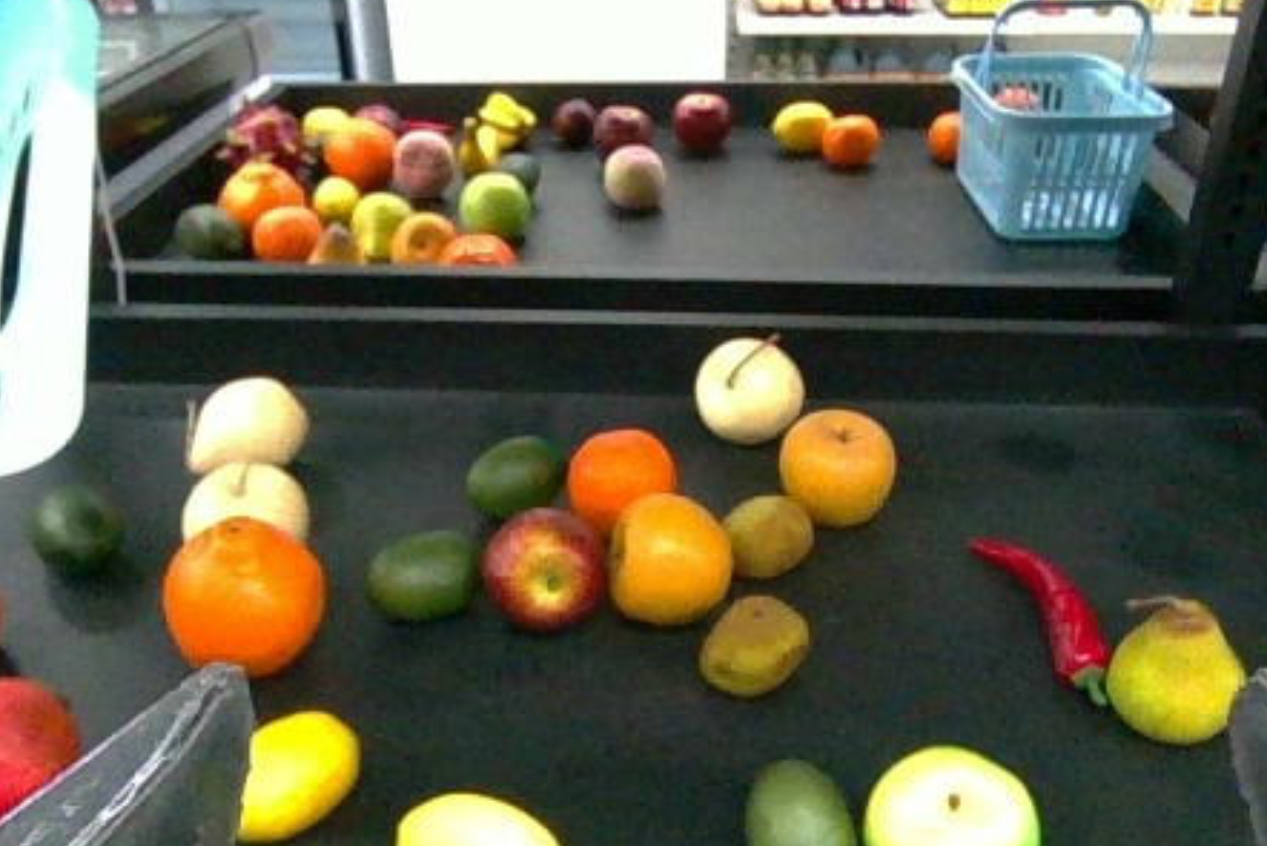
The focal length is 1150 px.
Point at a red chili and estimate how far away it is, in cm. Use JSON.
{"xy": [1067, 615], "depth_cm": 73.1}
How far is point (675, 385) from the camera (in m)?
1.03
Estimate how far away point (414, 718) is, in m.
0.70
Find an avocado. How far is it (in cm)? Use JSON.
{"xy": [801, 835], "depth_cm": 56.0}
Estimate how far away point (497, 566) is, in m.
0.75
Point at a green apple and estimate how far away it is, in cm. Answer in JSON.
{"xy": [947, 835], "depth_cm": 54.2}
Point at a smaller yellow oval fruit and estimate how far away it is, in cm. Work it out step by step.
Position in the image: (296, 775)
Endpoints: (294, 836), (311, 711)
Size in the image = √((311 − 294)² + (836 − 711)²) = 126 px
Real size ≈ 6.6 cm
Depth = focal length × real size ÷ size in the image = 1150 × 6.6 ÷ 126 = 60.2 cm
